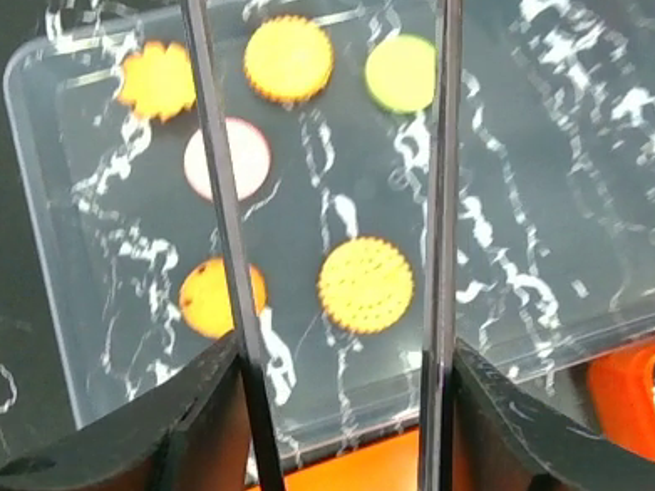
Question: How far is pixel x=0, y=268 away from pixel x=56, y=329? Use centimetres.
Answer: Approximately 5.6 centimetres

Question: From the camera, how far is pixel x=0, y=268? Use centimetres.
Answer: Approximately 35.1 centimetres

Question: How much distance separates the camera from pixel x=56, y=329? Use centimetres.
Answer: Approximately 32.3 centimetres

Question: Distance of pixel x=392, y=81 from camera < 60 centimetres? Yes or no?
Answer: Yes

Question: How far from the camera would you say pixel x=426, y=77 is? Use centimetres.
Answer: Approximately 36.6 centimetres

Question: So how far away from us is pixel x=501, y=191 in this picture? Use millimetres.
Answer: Approximately 360 millimetres

